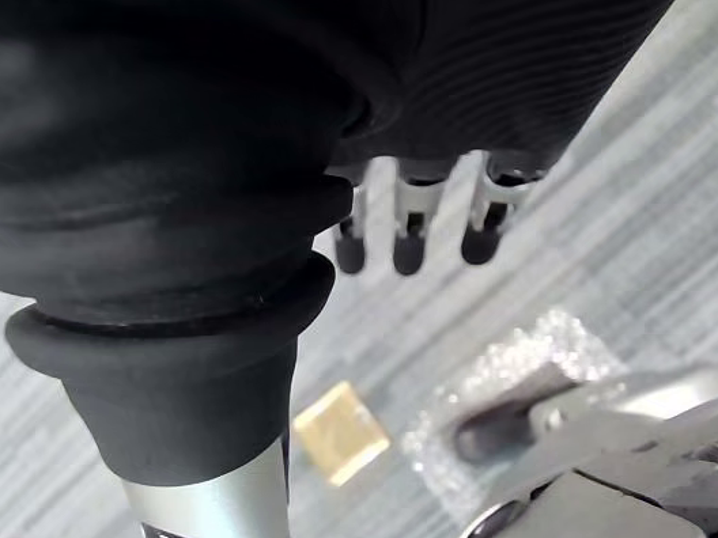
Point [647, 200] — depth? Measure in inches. 23.6
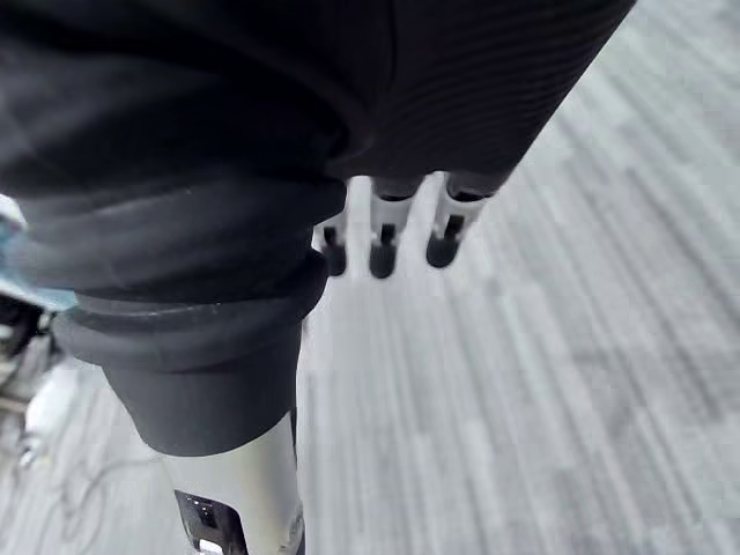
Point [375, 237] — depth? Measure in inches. 5.8
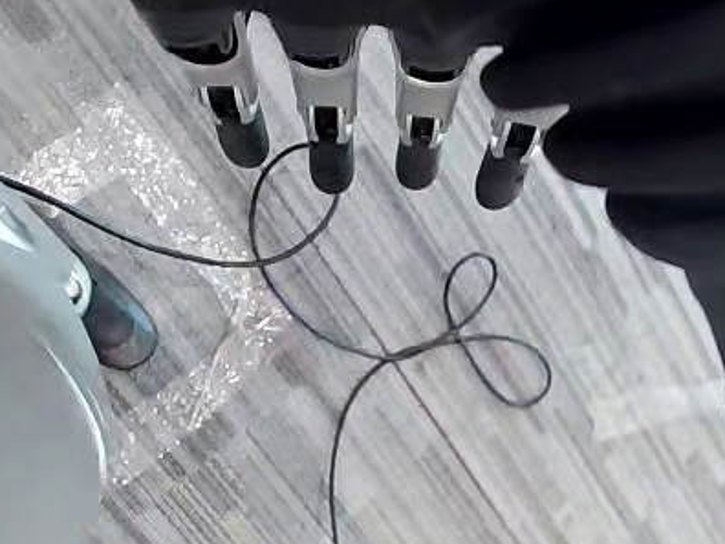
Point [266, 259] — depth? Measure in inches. 23.7
